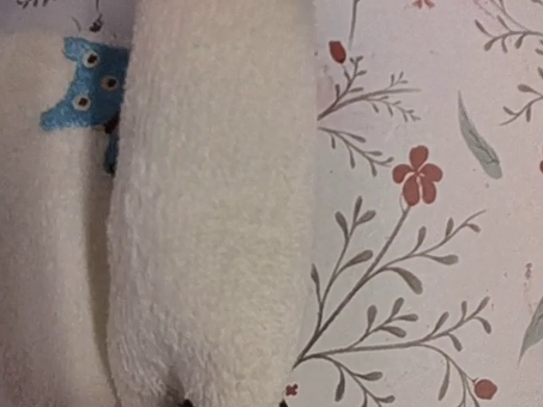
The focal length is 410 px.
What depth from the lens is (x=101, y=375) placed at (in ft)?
0.302

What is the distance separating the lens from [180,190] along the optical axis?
0.242ft

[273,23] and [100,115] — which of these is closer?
[273,23]

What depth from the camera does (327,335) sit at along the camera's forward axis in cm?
11.7

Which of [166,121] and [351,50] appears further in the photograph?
[351,50]

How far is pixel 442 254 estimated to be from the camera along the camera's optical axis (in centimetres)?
12.3

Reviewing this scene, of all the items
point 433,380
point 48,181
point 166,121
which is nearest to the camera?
point 166,121

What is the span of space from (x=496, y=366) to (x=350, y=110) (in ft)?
0.333

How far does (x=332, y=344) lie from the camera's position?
0.384 feet

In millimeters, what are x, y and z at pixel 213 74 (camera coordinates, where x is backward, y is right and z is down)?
(-74, -11, -24)

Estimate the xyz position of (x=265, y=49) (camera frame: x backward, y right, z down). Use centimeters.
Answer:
(-7.7, -0.1, -3.0)

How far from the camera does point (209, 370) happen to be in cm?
7.3

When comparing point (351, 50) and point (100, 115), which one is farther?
point (351, 50)

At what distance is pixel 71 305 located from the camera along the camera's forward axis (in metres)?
0.093

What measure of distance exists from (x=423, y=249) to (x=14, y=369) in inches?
5.00

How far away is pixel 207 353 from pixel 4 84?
92 millimetres

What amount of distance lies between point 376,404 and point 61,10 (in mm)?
171

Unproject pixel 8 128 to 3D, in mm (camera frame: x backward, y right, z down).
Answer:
(-95, -72, -21)

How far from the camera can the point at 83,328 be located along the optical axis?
9.3cm

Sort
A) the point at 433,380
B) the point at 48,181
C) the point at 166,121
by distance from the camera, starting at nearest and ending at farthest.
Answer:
the point at 166,121 < the point at 48,181 < the point at 433,380

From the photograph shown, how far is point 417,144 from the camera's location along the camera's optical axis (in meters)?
0.126

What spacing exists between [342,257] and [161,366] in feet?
0.209
